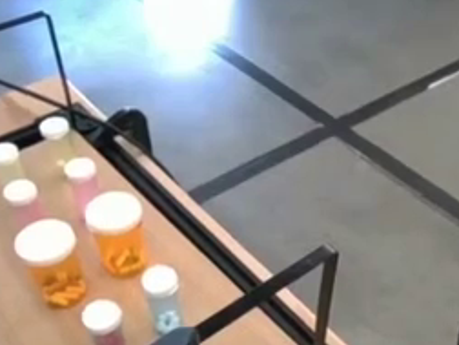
The estimated width of the white cap located at (44, 241) is 4.5 cm.
In camera coordinates, the white cap located at (44, 241) has a depth of 45.8 cm.
